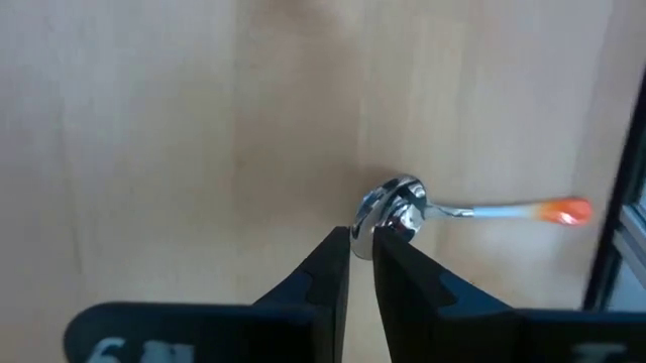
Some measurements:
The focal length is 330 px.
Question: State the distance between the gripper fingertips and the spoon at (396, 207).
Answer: Around 4.0 centimeters, I'd say.

